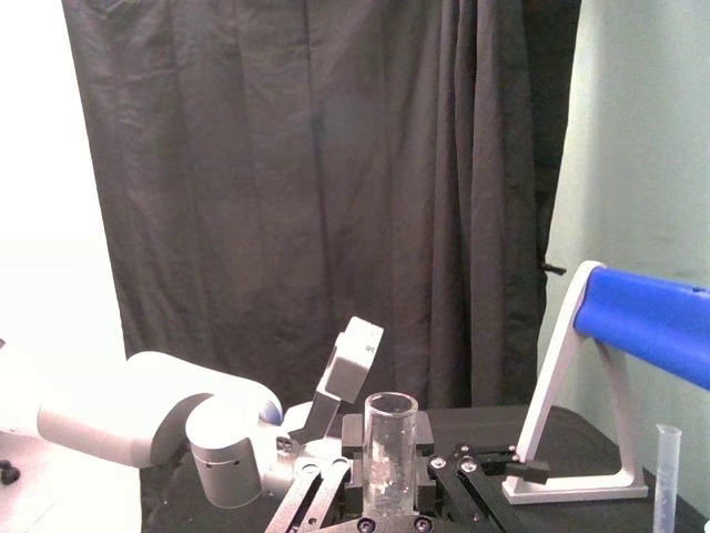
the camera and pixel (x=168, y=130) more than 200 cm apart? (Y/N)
N
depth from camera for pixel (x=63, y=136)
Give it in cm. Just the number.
137.2
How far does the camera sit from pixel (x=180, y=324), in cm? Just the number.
132.3
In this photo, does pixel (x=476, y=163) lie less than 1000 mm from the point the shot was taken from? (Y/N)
Y
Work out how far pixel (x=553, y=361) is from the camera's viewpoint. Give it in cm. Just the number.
47.9
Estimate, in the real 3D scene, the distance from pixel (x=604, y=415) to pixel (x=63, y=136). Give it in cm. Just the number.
177.3
